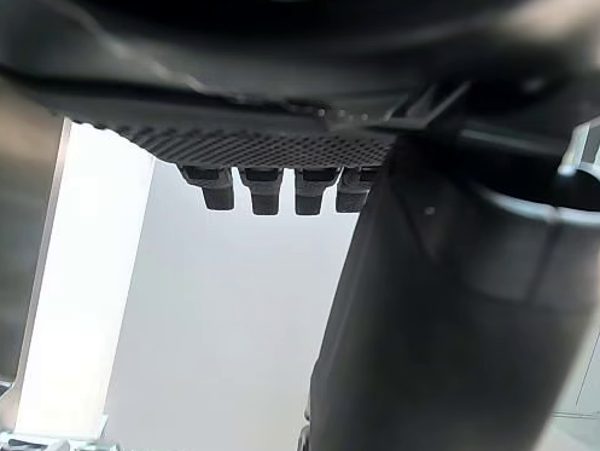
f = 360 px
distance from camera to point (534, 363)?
Estimated at 4.5 cm.
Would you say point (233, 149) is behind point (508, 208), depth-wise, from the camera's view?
yes
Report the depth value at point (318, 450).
Looks like 6.2 cm.
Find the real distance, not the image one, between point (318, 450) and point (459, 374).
The distance is about 3.1 cm.
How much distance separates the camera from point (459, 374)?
Somewhere near 4.7 cm.
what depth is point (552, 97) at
Point (552, 97) sits about 4.7 cm away.
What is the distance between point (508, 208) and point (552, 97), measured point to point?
Approximately 1.6 cm.
